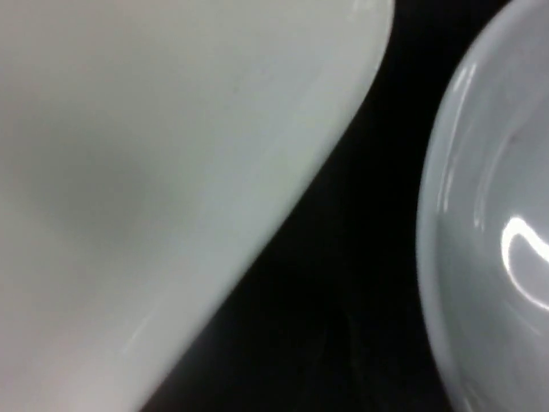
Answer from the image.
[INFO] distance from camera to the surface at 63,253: 5.0 inches
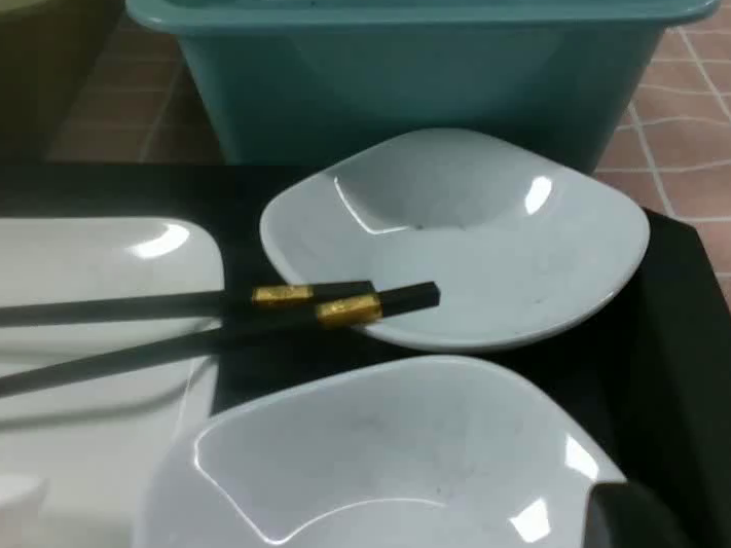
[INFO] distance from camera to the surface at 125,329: 13.2 inches
